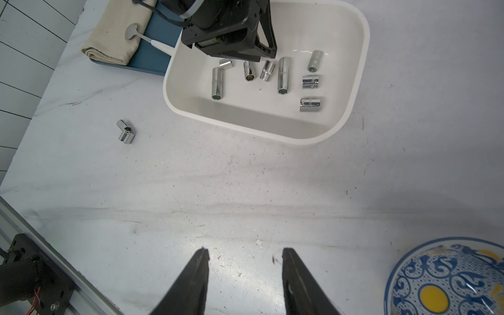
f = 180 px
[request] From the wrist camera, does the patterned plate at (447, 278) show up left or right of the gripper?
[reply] right
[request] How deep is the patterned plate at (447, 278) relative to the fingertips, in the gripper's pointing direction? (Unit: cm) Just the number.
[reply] 4.6
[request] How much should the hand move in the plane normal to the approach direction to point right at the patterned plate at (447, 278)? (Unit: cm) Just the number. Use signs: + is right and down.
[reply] (20.0, 9.1)
